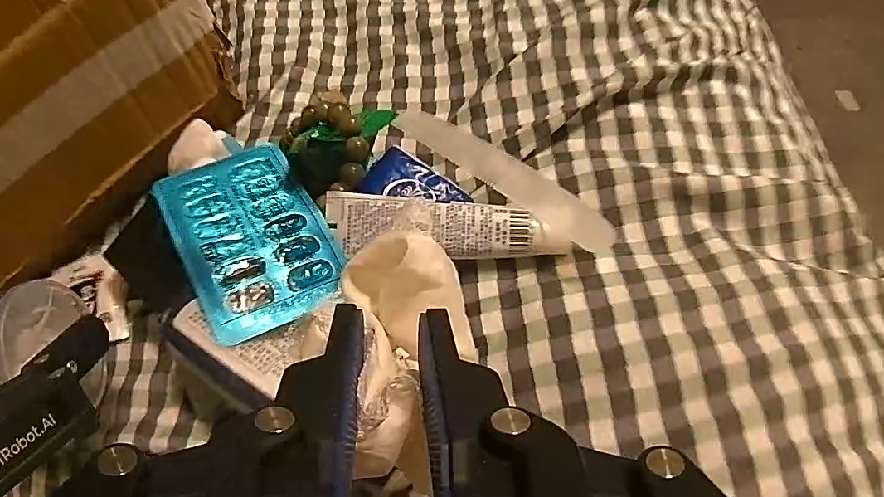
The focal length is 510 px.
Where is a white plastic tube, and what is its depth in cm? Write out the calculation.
Pixel: (465, 229)
Edge pixels: (329, 223), (548, 230)
Apparent span = √((548 − 329)² + (230 − 223)²) = 219 px
Physical span ≈ 10.1 cm
Depth = focal length × physical span / apparent span = 510 × 10.1 / 219 = 23.5 cm
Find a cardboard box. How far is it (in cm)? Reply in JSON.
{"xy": [41, 90], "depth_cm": 21.1}
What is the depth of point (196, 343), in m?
0.190
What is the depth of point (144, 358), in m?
0.240
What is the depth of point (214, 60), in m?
0.285
